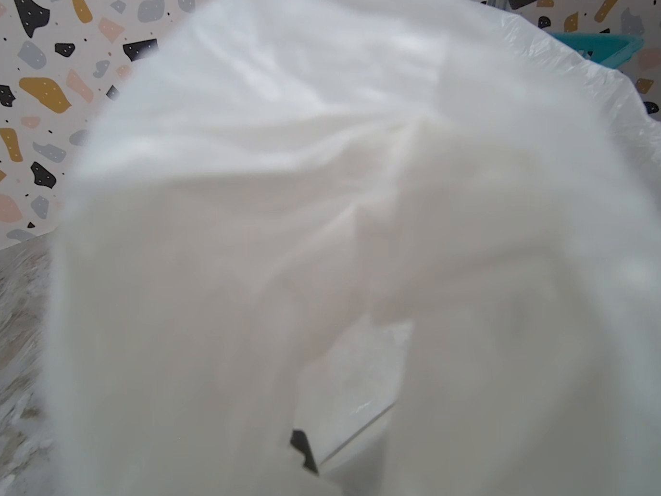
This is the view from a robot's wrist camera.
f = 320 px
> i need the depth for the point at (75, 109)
approx. 48.3 centimetres
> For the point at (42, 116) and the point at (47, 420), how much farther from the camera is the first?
approx. 20.1 centimetres
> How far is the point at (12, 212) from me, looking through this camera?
approx. 50.1 centimetres
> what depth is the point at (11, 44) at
approx. 41.4 centimetres
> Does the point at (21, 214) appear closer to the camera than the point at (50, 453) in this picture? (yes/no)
no
